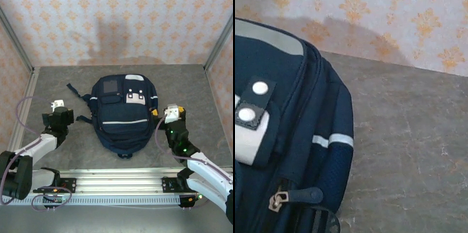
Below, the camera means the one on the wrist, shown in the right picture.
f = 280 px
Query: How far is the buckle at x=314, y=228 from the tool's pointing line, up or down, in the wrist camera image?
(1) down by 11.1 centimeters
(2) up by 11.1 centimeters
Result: 1
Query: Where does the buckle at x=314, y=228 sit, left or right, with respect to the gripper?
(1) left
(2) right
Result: 1
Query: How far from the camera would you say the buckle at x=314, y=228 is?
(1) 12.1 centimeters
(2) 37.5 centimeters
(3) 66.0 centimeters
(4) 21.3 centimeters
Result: 4
